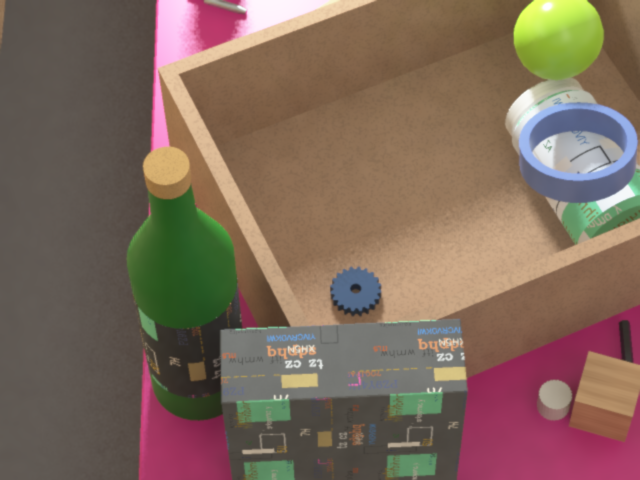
[request] So how far away from us is the block at pixel x=606, y=396 in this picture, in m? Roughly is fine.
[reply] about 1.4 m
[request] What's the as-the-crow-flies distance from the block at pixel x=606, y=396 to the gear at pixel x=359, y=299, in m? Roughly is fine.
[reply] about 0.2 m
[request] Of the surface at x=53, y=302 and the gear at pixel x=359, y=299, which one is farther from the camera?
[reply] the surface at x=53, y=302
[request] I need to know: is the surface at x=66, y=137 nearer the camera than the surface at x=159, y=303 is?
[reply] nope
